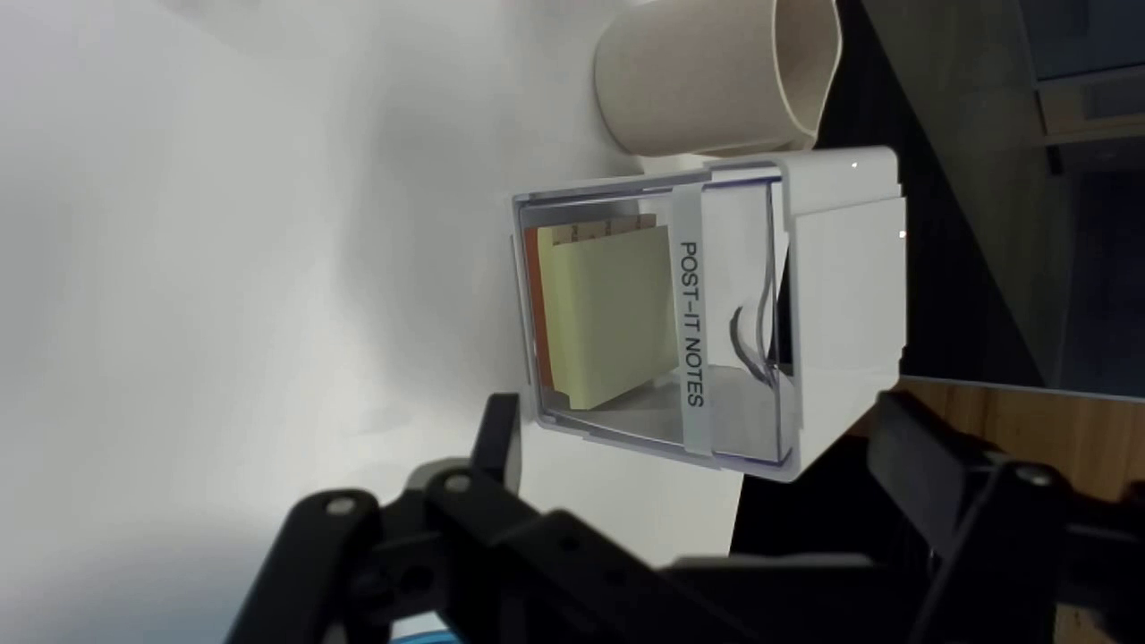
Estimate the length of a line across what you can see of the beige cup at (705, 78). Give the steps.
Real span: about 12.1 cm
Endpoints: (595, 78), (832, 78)
Span in the image = 832 - 595 = 237 px
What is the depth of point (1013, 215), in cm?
473.5
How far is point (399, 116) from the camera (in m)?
0.26
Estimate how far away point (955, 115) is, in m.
3.60
